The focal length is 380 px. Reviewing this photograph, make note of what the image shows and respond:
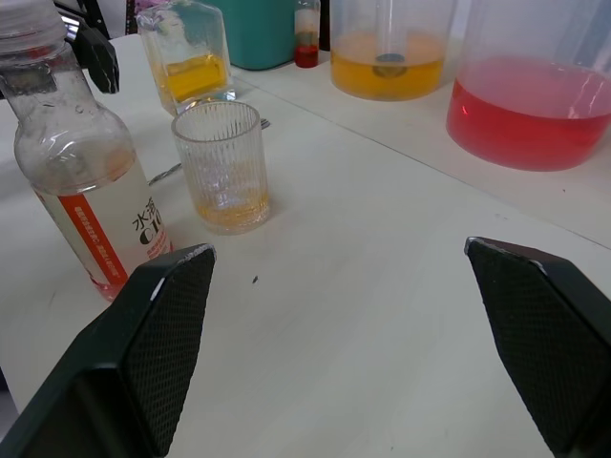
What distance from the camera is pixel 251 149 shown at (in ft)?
0.959

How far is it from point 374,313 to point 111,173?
0.636 feet

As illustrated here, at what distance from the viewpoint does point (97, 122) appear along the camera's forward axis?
0.682ft

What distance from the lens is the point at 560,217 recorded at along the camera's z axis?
0.337 metres

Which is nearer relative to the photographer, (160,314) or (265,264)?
(160,314)

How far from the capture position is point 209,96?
50.4 cm

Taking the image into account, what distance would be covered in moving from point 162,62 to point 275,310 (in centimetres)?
35.3

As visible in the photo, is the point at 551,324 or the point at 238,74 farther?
the point at 238,74

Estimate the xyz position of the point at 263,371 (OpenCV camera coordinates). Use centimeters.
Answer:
(-2.6, 9.3, 23.5)

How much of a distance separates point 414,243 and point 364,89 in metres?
0.292

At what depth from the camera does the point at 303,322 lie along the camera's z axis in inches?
10.32

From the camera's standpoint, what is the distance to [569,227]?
1.069 feet

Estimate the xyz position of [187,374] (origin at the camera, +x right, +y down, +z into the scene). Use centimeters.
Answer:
(-2.5, 3.2, 8.0)

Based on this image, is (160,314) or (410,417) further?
(410,417)

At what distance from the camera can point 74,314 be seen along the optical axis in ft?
0.884

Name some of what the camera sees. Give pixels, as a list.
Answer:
- ribbed glass [222, 167]

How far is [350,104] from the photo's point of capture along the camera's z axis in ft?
1.709

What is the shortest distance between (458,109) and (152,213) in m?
0.348
